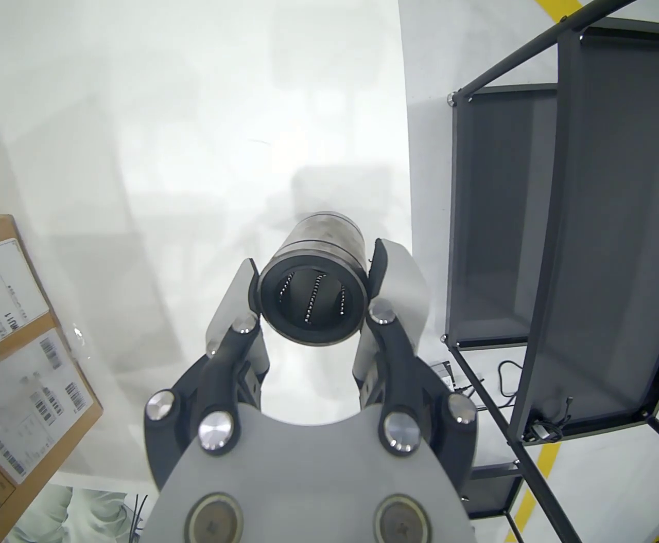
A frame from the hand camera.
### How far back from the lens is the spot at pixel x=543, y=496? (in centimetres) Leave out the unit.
38.9

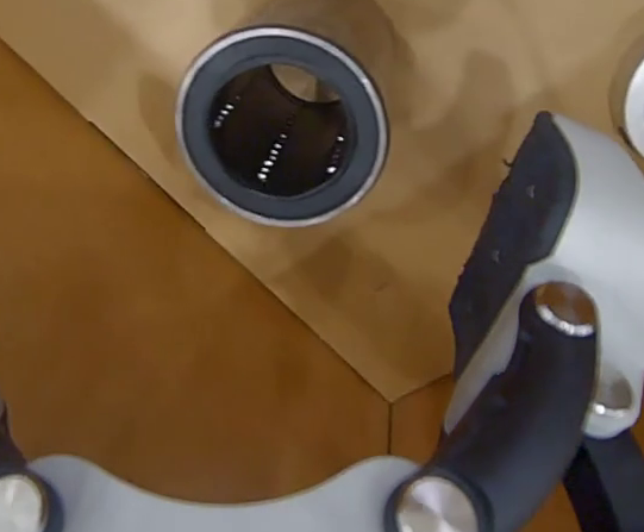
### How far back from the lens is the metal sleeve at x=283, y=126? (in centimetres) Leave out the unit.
16.4

